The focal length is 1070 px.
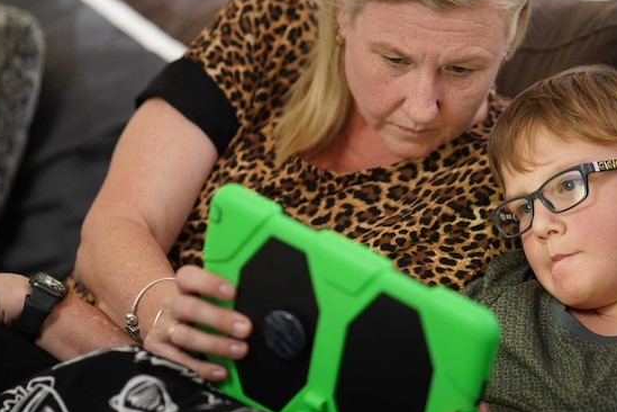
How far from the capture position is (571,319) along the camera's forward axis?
1271mm

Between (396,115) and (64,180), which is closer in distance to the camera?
(396,115)

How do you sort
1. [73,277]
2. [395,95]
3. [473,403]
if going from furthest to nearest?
[73,277]
[395,95]
[473,403]

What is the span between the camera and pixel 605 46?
157cm

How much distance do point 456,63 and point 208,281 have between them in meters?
0.55

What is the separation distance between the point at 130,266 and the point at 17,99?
70cm

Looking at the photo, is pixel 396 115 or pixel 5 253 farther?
pixel 5 253

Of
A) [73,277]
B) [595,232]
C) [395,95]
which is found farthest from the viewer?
[73,277]

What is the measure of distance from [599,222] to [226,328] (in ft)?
1.52

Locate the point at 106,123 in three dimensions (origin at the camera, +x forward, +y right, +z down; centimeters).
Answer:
(212, -39, -16)

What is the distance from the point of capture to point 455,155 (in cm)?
154

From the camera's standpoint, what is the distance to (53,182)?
2119 millimetres

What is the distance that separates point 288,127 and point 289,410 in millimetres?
697

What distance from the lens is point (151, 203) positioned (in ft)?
5.31

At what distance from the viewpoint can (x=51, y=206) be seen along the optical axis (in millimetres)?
2120

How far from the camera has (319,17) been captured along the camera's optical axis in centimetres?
164

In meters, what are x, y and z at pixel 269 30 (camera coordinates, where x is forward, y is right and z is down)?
(1.72, -0.06, -0.28)

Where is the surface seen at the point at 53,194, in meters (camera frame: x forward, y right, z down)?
(2.12, -0.50, -0.02)

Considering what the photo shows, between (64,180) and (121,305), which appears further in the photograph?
(64,180)

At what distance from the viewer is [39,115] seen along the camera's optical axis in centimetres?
218

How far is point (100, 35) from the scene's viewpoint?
2234 mm

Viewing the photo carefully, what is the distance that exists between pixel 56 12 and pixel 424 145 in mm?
1096

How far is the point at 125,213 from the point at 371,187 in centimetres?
37
